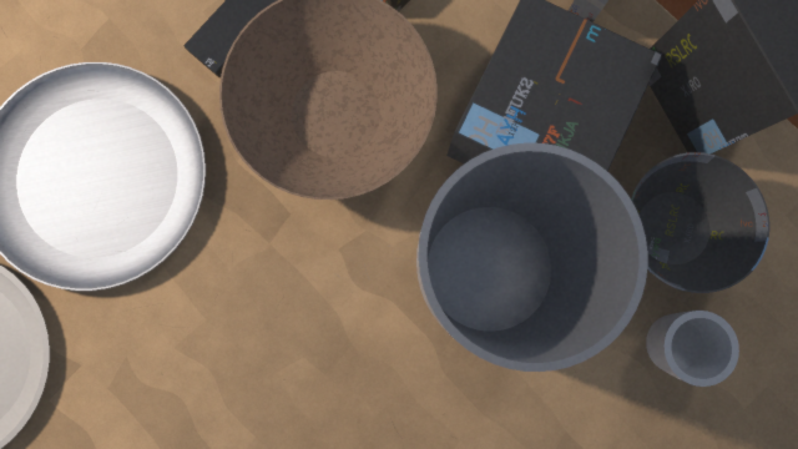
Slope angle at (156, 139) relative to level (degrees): 0
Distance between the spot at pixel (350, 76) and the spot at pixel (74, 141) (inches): 7.8
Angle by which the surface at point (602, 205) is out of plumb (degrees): 0
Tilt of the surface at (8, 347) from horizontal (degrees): 0
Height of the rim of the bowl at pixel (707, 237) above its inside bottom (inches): 1.5
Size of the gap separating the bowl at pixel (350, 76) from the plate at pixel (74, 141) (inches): 1.6
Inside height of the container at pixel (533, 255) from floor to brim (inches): 5.8
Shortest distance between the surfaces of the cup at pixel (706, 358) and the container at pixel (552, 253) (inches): 2.5
